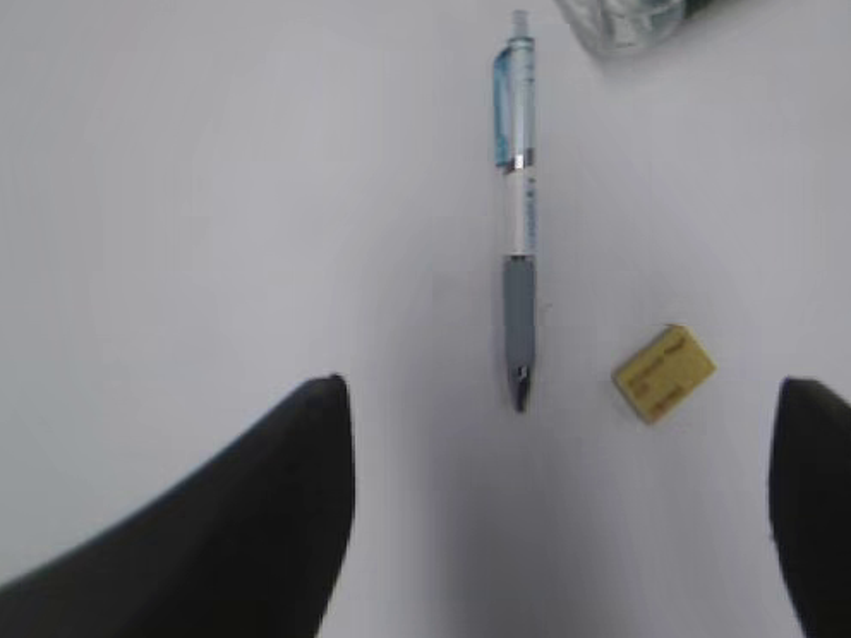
Would a ruler show the yellow eraser @ (x=673, y=364) as wider than 0.36 inches? -> Yep
How far off is the yellow eraser @ (x=673, y=364) from whoever took this picture? No need to be exact. -> About 12 inches
What distance separates the pen @ (x=513, y=71) from the camera? No need to be exact. -> About 12 inches
